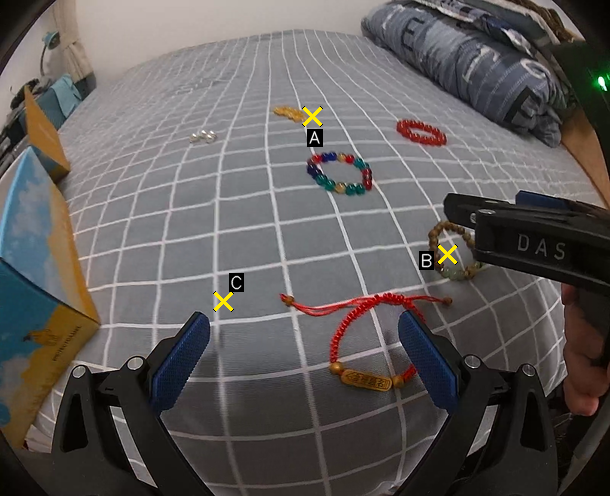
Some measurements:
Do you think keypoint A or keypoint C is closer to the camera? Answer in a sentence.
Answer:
Of keypoint A and keypoint C, the camera is closer to keypoint C.
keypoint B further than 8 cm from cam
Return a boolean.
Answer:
True
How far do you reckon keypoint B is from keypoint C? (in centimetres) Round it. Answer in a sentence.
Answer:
distance from keypoint B to keypoint C is roughly 18 cm
